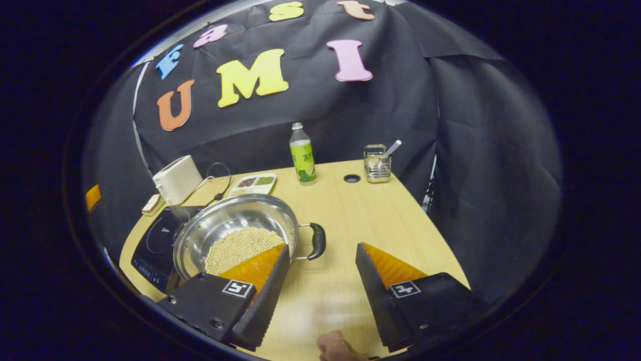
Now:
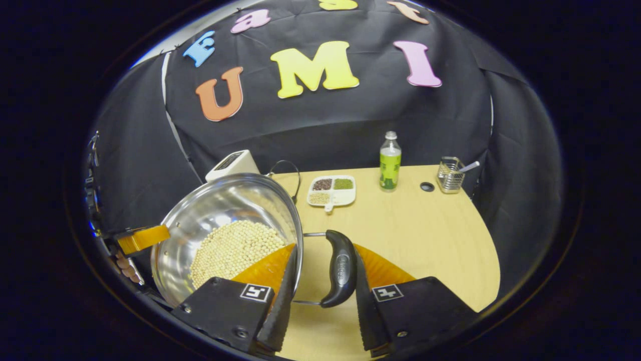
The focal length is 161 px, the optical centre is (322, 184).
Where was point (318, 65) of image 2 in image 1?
[253, 74]
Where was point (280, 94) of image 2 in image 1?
[220, 103]
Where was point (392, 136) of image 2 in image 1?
[298, 126]
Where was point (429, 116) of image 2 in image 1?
[362, 110]
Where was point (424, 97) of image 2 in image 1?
[356, 92]
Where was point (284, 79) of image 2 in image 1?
[224, 89]
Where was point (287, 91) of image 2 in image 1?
[226, 100]
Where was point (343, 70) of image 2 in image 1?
[275, 76]
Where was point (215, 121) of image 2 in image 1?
[168, 130]
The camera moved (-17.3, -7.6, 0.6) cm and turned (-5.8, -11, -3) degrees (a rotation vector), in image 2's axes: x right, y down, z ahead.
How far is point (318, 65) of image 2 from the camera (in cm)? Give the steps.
In image 1: (253, 74)
Lens distortion: too large to triangulate
Depth by eye ≈ 51.8 cm
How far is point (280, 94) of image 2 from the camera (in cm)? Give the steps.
In image 1: (220, 103)
Lens distortion: too large to triangulate
Depth by eye ≈ 61.4 cm
